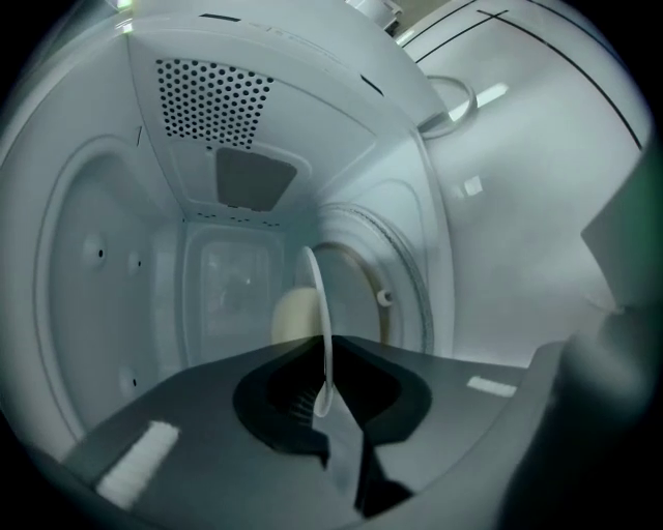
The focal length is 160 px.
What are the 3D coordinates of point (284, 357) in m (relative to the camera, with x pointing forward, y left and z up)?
(0.070, 0.023, -0.047)

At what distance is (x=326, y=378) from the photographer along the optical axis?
0.094 m

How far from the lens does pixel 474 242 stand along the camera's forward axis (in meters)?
0.093

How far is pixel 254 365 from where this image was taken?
0.060 metres

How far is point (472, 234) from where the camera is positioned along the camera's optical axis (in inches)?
3.72

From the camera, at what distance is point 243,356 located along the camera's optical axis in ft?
0.219

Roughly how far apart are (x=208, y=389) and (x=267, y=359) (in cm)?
3.1

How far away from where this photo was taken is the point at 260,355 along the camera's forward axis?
0.070 m

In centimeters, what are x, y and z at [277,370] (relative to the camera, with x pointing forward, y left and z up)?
(5.9, 2.3, -4.7)

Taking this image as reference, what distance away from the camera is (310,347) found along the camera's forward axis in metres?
0.087

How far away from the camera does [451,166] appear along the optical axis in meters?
0.102
